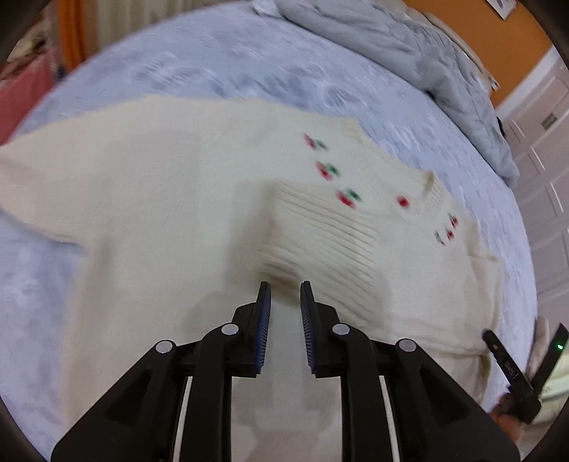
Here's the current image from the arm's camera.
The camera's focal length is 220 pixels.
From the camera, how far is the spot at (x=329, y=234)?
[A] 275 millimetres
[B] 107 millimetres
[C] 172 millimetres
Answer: C
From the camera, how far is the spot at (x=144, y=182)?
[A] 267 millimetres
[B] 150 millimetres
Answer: B
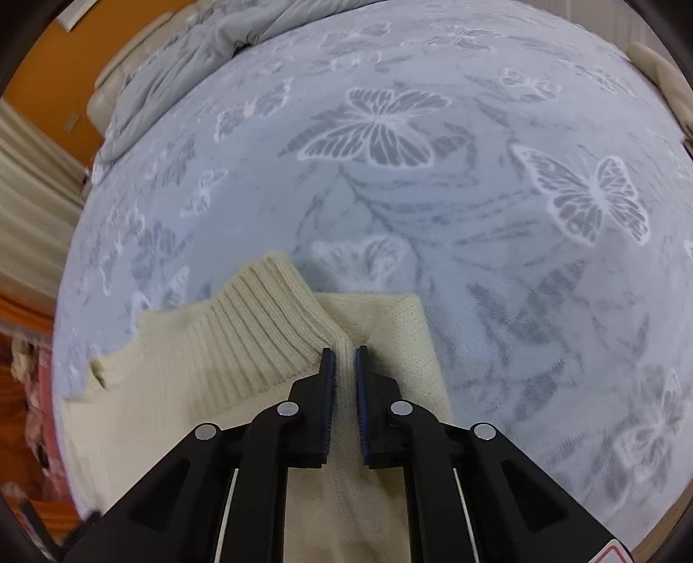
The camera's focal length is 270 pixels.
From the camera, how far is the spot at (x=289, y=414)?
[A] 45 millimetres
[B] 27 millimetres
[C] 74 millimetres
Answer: C
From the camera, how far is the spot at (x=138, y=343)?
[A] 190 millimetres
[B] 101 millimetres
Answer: A
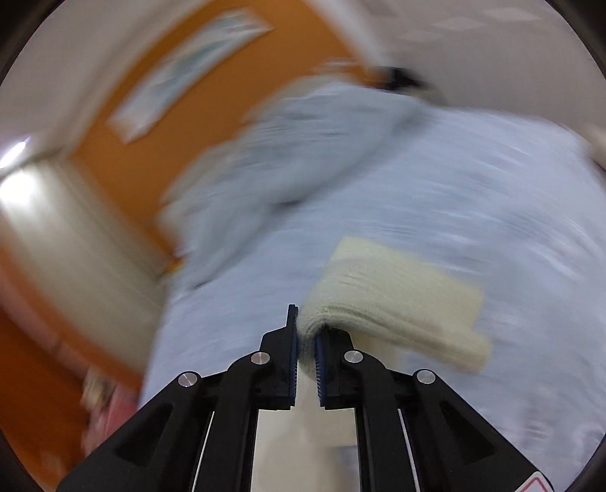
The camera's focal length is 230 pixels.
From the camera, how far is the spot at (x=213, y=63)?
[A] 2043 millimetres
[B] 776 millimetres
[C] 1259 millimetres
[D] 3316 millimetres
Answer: C
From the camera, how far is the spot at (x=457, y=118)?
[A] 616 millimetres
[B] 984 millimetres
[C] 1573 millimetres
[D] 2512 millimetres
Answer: A
